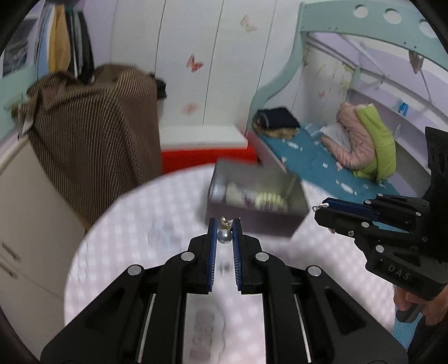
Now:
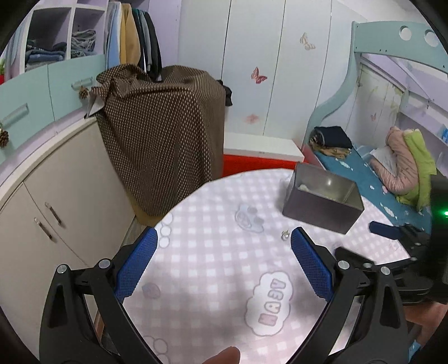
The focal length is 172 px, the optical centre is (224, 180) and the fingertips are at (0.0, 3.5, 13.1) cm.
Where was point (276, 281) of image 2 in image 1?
[202, 313]
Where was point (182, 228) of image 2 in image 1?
[96, 258]
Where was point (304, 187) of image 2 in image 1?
[232, 187]
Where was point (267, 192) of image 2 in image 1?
[187, 199]
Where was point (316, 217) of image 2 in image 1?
[249, 225]
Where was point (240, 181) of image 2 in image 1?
[156, 190]
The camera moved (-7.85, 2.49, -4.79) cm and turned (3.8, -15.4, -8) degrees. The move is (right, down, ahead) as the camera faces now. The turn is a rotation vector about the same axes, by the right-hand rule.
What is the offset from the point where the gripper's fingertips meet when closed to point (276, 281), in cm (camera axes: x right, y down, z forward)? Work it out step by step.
In image 1: (202, 313)
Lens distortion: too large to triangulate
Depth ~ 19.9 cm
Right of the camera ~ 7.2 cm
Down from the camera ~ 14.0 cm
From the fingertips = (right, down, depth) - fingertips = (7.2, 14.0, 19.9) - (0.0, 3.5, 13.1) = (7.2, 10.5, 6.8) cm
If I closed now, would that point be between the fingertips? no
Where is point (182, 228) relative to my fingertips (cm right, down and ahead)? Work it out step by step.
In image 1: (96, 258)
Lens distortion: too large to triangulate
Depth ~ 26.2 cm
Right of the camera ~ -6.7 cm
Down from the camera ~ 7.7 cm
From the fingertips = (right, down, depth) - fingertips = (-6.7, 7.7, 26.2) - (0.0, 3.5, 13.1) = (-6.7, 4.2, 13.1) cm
If I closed now, would that point be between the fingertips? no
